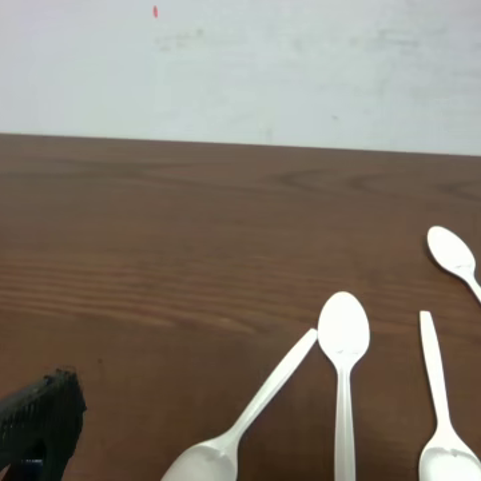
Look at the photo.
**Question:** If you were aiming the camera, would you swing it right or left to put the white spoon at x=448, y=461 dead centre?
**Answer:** right

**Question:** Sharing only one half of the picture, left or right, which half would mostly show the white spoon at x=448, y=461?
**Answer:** right

